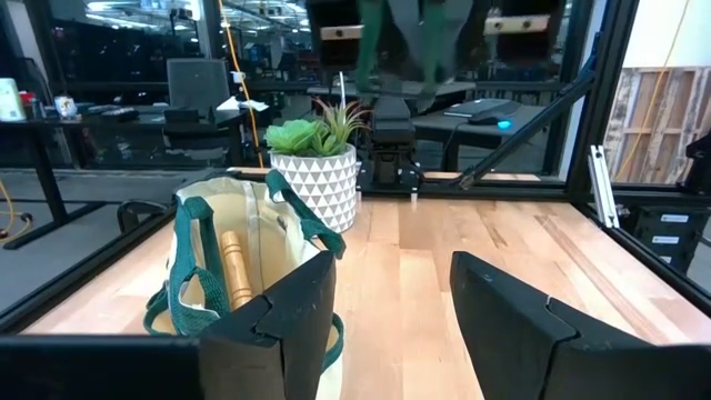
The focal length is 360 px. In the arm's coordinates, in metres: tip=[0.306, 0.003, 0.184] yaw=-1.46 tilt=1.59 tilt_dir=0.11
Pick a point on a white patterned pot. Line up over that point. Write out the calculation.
White patterned pot: at (319, 177)
Going straight down, the gripper lands: below the image
Gap right in the image ≈ -0.067 m
Gap up in the image ≈ 0.407 m
Image right, in the arm's axes = (cos(yaw), sin(yaw)) = (cos(-1.46), sin(-1.46)) = (0.111, -0.994)
Image up, in the arm's axes = (-sin(yaw), cos(yaw)) = (0.994, 0.111)
Move = gap right × image right + gap up × image up = -0.067 × (0.111, -0.994) + 0.407 × (0.994, 0.111) = (0.397, 0.112) m
Goal = tip + move = (0.306, 0.003) + (0.397, 0.112) = (0.703, 0.115) m
Length of the move = √(0.397² + 0.112²) = 0.412 m
Lined up before the move (within 0.02 m)? 0.412 ≥ 0.02, so no
